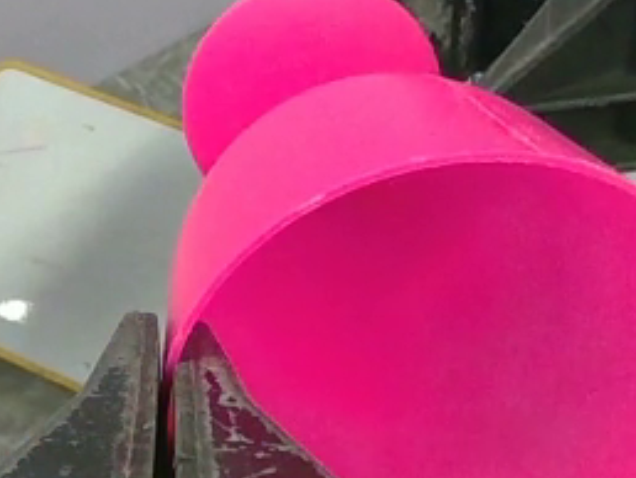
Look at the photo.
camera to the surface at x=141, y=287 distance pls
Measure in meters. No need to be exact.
Approx. 0.69m.

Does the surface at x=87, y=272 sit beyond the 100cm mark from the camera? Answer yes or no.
No.

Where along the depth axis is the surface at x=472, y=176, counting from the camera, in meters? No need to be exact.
Approx. 0.18m.

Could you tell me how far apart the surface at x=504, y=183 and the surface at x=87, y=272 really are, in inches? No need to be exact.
Approx. 22in.

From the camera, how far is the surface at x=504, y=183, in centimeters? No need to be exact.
Approx. 18cm.

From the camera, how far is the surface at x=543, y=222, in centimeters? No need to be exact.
Approx. 17cm.

